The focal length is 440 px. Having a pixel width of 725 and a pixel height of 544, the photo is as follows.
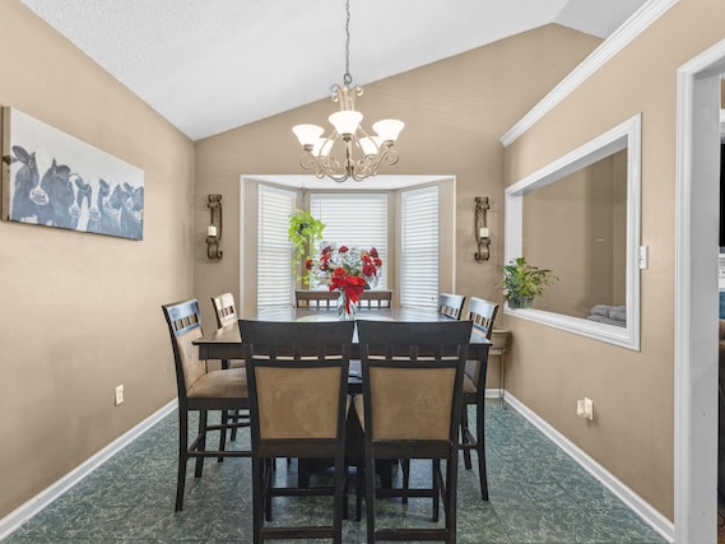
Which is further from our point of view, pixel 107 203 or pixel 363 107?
pixel 363 107

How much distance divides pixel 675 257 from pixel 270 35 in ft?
9.03

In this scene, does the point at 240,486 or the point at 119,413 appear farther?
the point at 119,413

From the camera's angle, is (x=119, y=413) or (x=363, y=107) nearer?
(x=119, y=413)

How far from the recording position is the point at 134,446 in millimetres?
3018

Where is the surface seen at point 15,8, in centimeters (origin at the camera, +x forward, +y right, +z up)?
(205, -164, 125)

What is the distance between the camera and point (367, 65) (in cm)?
401

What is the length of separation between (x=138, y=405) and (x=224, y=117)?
2.59 meters

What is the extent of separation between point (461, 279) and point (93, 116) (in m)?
3.33

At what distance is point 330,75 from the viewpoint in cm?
395

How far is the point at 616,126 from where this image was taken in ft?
8.24

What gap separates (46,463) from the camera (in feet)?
7.46

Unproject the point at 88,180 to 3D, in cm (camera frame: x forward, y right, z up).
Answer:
(259, -163, 55)

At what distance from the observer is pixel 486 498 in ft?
7.75

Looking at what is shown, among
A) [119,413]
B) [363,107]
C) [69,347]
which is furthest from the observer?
[363,107]

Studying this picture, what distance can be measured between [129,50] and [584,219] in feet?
13.8

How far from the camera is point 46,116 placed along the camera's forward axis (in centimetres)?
227

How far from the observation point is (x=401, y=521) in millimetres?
2154

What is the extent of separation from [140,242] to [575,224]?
4.02m

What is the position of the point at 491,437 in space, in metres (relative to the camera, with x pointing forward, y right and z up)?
(3.29, 0.95, -1.22)

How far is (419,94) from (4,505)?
435 centimetres

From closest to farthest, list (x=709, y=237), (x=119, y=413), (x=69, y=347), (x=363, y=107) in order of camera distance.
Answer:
(x=709, y=237) < (x=69, y=347) < (x=119, y=413) < (x=363, y=107)

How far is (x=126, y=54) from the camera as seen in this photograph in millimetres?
2699
